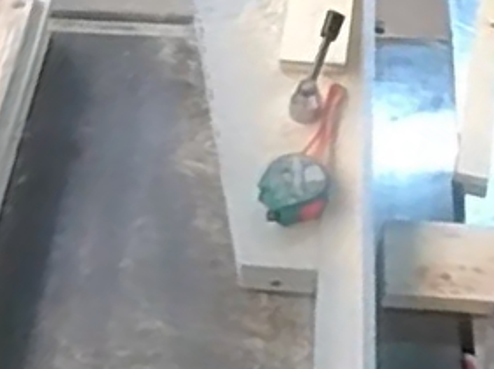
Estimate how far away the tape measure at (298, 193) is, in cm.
94.4
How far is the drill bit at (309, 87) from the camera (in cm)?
101.5
